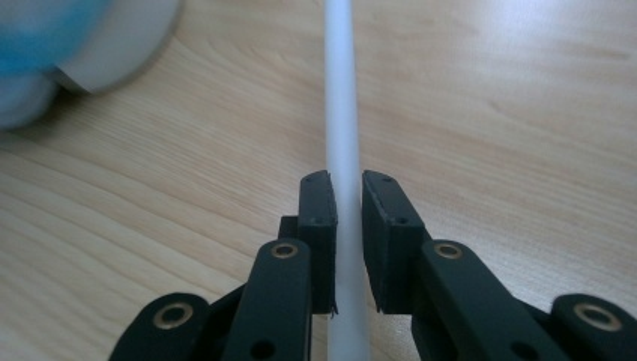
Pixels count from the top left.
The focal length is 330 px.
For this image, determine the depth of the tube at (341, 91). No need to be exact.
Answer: 13 cm
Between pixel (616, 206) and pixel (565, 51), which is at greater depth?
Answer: Pixel (565, 51)
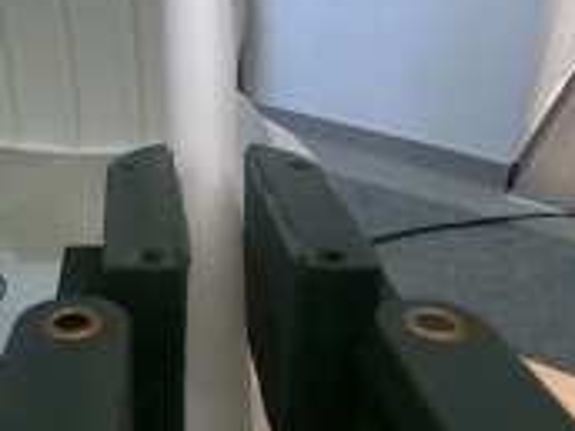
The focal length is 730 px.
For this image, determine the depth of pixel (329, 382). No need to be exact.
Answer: 8 cm
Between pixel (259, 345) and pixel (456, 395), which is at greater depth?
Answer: Pixel (259, 345)
